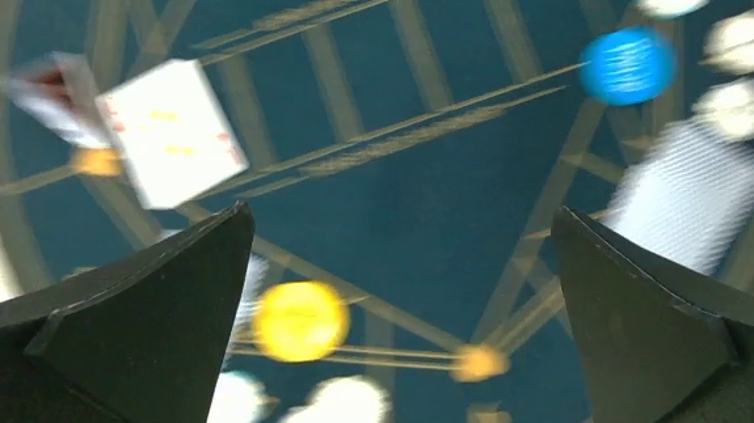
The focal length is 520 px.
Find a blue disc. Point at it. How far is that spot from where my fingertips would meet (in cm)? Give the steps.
Where the fingertips would meet: at (400, 219), depth: about 14.9 cm
Blue disc: at (631, 63), depth: about 34.2 cm
Forward = object depth - fingertip depth = 34.2 - 14.9 = 19.3 cm
Right of the fingertips: about 14.5 cm
Down from the fingertips: about -8.0 cm
Total distance = sqrt(forward^2 + right^2 + down^2) = sqrt(19.3^2 + 14.5^2 + (-8.0)^2) = 25.4 cm
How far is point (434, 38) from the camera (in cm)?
35.3
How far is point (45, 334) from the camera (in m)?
0.068
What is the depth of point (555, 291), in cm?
33.5
